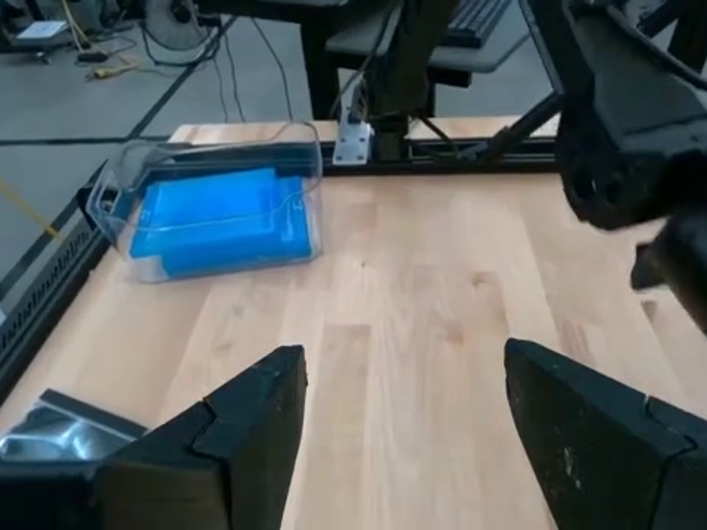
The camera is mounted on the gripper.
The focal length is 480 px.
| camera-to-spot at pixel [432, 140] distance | 73 cm |
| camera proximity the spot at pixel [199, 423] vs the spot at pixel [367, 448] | the spot at pixel [199, 423] |
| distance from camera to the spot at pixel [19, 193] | 234 cm |
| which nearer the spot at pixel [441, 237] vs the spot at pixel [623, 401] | the spot at pixel [623, 401] |
